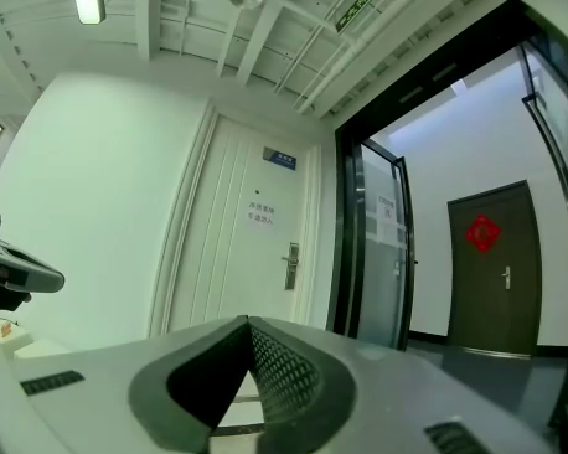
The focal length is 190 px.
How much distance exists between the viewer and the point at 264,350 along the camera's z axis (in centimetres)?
8.7

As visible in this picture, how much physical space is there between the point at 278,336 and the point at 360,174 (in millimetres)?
1739

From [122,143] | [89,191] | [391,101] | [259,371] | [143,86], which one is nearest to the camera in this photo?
[259,371]

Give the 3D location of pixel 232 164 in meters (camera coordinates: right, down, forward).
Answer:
(-0.358, -0.453, 1.270)

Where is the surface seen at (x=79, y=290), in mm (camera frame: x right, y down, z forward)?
(-1089, 356, 623)

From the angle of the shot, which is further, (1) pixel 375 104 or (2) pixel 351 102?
(2) pixel 351 102

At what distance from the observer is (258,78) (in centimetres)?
152.7

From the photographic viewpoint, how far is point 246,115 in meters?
1.37

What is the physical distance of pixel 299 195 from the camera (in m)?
1.50

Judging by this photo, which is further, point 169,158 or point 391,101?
point 391,101

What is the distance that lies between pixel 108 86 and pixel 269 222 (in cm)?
165.7

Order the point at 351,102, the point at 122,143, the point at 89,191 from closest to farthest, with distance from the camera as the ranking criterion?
the point at 89,191 < the point at 122,143 < the point at 351,102

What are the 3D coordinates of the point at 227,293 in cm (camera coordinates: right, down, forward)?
(-34.5, 42.0, 109.8)

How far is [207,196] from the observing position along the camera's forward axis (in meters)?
1.15

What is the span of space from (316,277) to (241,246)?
0.61m

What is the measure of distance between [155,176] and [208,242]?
21.08 inches

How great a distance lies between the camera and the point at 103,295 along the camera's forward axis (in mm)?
694

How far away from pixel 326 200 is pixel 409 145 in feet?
8.49

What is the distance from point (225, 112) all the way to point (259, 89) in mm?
488

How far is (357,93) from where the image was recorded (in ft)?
5.30

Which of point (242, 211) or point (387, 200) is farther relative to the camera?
point (387, 200)

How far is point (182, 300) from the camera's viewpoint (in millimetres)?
956

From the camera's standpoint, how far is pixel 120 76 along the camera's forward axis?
88.7 cm
